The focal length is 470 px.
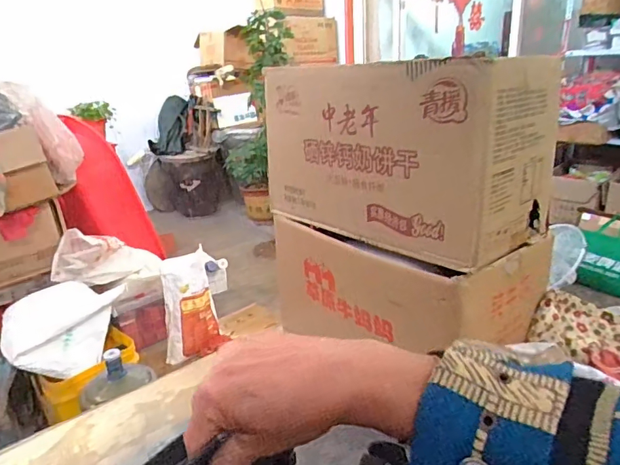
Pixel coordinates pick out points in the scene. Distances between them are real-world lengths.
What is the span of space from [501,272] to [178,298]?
177.1 centimetres

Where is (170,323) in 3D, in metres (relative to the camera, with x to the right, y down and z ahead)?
(-0.696, 0.457, 2.319)

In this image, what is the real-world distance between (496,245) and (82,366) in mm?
1592

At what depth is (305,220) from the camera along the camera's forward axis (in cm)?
98.7

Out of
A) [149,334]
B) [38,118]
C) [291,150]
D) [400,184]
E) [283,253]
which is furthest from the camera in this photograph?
[149,334]

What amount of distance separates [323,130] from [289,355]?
26.78 inches

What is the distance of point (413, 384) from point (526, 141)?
599 millimetres

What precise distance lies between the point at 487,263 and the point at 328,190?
0.33m

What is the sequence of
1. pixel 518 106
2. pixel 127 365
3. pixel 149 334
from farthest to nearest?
pixel 149 334 → pixel 127 365 → pixel 518 106

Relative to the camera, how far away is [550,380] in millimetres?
235

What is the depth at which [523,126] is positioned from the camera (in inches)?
28.38

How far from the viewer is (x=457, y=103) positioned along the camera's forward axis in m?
0.67

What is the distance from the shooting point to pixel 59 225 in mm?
2156

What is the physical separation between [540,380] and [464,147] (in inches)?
19.16

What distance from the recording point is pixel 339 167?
2.849ft

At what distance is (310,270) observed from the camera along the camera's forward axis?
3.288 ft

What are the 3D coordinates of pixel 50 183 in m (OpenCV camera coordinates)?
(-1.117, -0.213, 2.000)

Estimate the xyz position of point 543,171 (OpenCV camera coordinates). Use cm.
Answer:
(40.2, -10.5, 80.9)

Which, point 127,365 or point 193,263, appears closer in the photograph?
point 127,365

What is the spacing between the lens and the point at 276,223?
106.8 centimetres

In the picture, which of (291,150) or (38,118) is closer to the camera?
(291,150)

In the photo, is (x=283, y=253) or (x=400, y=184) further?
(x=283, y=253)

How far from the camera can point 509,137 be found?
695mm
